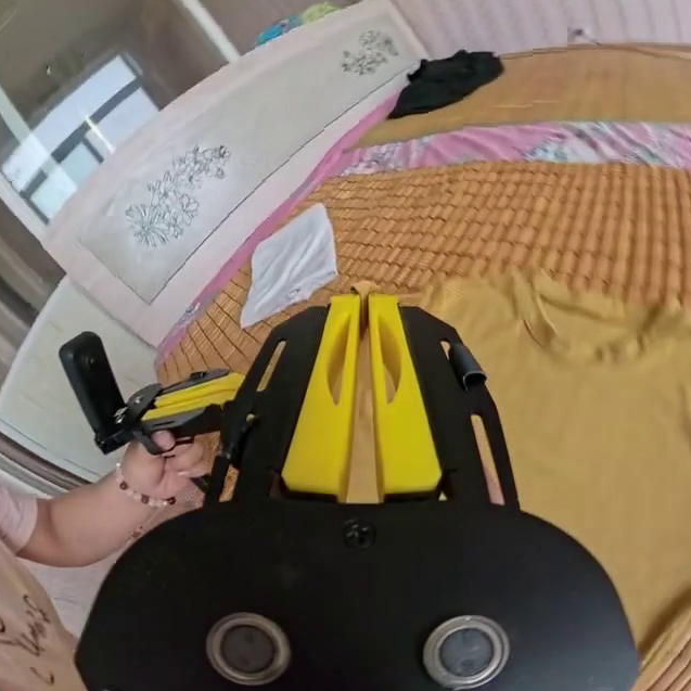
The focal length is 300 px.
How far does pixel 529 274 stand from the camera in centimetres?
35.6

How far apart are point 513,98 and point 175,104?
3.729 feet

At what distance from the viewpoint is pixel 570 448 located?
0.781ft

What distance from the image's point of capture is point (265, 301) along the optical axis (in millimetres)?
691

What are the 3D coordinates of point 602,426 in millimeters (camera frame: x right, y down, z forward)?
(246, 91, 228)

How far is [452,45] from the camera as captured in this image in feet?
3.164

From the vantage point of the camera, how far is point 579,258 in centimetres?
32.4

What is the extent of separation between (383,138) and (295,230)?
524 mm

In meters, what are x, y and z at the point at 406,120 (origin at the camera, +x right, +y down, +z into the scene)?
(0.224, -0.831, 0.913)

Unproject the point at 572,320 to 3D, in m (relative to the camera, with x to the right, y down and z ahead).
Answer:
(0.265, -0.020, 0.295)

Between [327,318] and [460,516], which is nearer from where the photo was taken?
[460,516]

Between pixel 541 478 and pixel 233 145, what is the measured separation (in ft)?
4.023

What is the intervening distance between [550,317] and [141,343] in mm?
1313

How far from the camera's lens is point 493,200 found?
472 millimetres

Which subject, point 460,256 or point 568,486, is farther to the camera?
point 460,256

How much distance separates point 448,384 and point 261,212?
1.154 metres

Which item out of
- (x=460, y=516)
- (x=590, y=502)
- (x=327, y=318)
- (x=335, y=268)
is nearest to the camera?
(x=460, y=516)

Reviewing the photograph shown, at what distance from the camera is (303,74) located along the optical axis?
889 mm

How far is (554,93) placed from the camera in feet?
1.738

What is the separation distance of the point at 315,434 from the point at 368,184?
0.851 m

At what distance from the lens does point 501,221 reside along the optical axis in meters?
0.435

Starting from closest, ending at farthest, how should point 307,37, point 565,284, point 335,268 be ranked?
point 565,284
point 335,268
point 307,37

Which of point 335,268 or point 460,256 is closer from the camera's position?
point 460,256
